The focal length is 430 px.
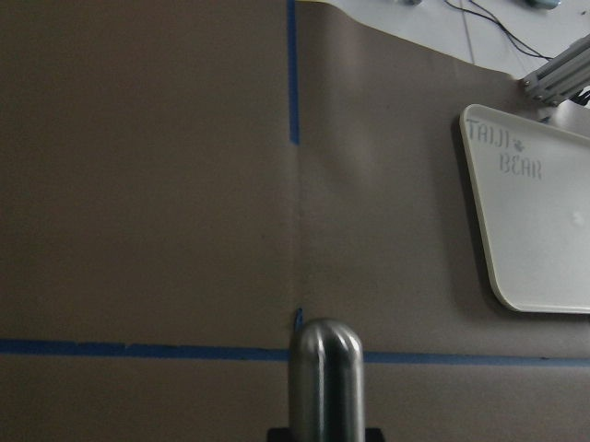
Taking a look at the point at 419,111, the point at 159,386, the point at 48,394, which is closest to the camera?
the point at 48,394

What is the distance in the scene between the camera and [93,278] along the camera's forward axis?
0.956 feet

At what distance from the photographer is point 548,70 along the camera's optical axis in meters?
0.57

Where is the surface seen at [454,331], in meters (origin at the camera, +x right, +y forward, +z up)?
(0.145, 0.391, -0.099)

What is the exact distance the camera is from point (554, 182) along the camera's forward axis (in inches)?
20.18

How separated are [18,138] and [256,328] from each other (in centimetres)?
21.5

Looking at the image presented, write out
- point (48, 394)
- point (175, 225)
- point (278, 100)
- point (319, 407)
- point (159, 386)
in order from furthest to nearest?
point (278, 100) → point (175, 225) → point (159, 386) → point (48, 394) → point (319, 407)

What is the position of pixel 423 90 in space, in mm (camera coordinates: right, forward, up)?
(138, 464, 144)

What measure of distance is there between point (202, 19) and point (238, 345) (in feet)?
0.92

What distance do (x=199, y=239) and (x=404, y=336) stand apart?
0.19 metres

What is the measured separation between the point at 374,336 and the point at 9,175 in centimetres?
29.7

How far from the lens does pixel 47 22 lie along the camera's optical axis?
321 mm

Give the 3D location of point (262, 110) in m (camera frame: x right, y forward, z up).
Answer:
(-0.029, 0.378, 0.099)

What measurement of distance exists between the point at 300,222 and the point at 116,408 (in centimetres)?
18.8

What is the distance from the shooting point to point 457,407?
1.230 ft

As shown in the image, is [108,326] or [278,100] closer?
[108,326]

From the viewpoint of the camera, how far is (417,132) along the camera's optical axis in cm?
44.6

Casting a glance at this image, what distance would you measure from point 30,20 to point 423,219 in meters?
0.37

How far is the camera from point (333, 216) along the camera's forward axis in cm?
37.1

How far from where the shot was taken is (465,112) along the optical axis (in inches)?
18.86

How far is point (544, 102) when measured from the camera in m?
0.55

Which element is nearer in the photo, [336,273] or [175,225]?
[175,225]

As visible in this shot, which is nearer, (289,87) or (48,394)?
(48,394)
